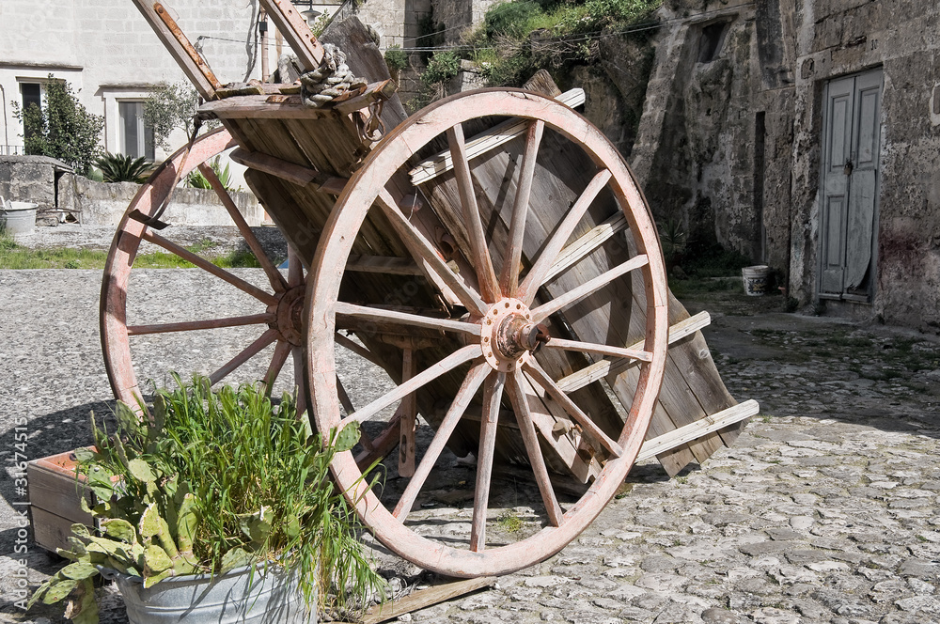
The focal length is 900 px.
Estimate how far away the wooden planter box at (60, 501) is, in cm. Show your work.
Opposite edges: (44, 457), (67, 548)
Actual size ≈ 32.1 cm
Size in the image = √((67 - 44)² + (548 - 457)²) = 94 px
Distance = focal length × actual size / size in the image = 900 × 32.1 / 94 = 307.3 cm
